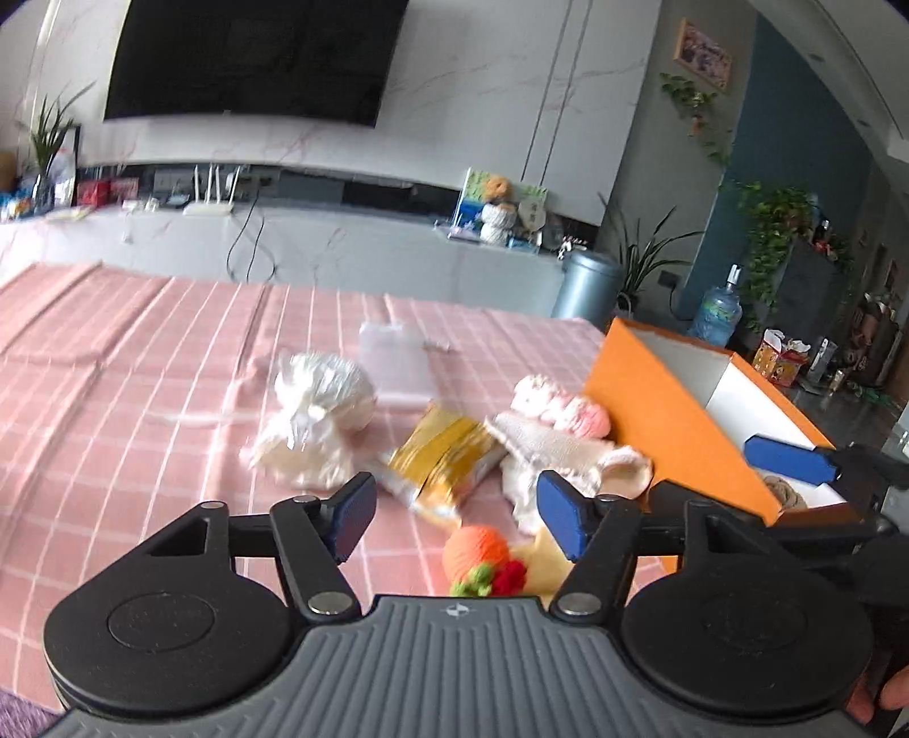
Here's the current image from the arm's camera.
I want to know how far the cream towel is from the camera.
(1) 51.6 cm (2) 33.3 cm
Answer: 2
Let's figure out how wide the yellow packet is.
(1) 6.2 cm (2) 9.2 cm
Answer: 1
How far is the pink-and-white plush at column 560, row 406 from the yellow packet at column 443, row 460?
(1) 6.5 cm (2) 27.4 cm (3) 13.3 cm
Answer: 3
What's the distance to the pink-and-white plush from the camera position?
(1) 8.3 cm (2) 37.3 cm (3) 79.0 cm (4) 17.6 cm
Answer: 2
Camera-to-yellow packet range?
(1) 55.7 cm (2) 29.4 cm
Answer: 2
